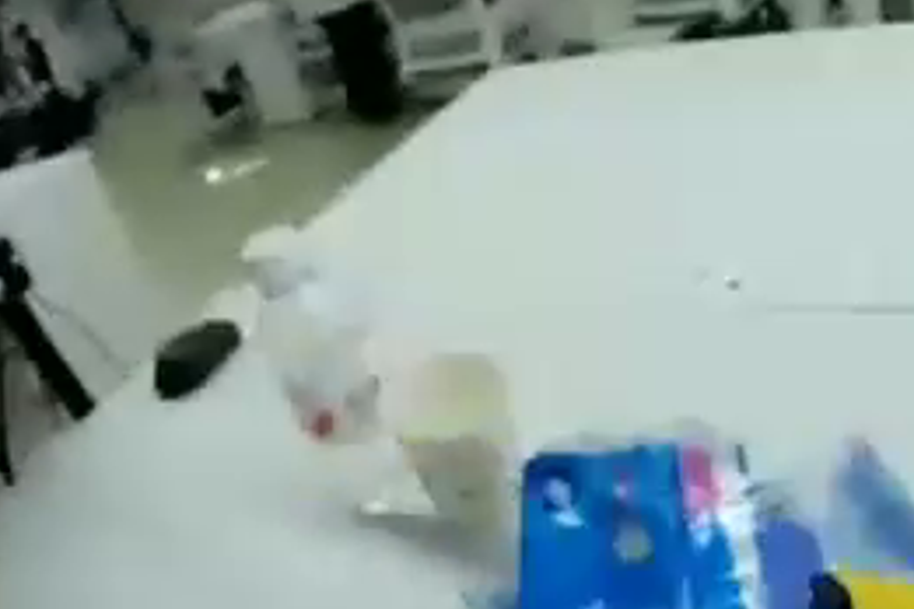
Can you estimate how wide the bottle actually is?
[A] 108 mm [B] 25 mm [C] 12 mm [D] 52 mm
[D]
Any idea how wide the paper cup is?
[A] 50 mm [B] 23 mm [C] 5 mm [D] 10 mm
[A]
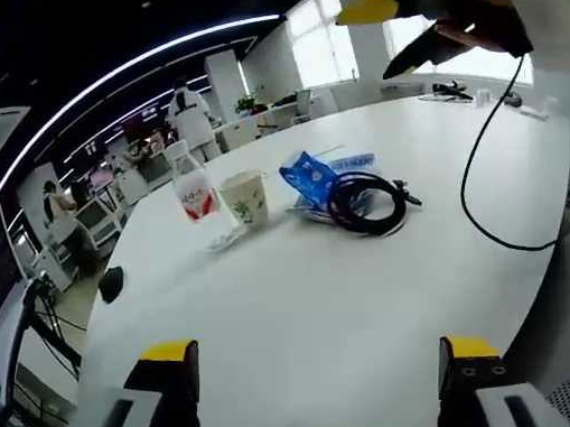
Can you estimate how wide the cup at x=242, y=189 actually is?
[A] 59 mm [B] 120 mm
[A]
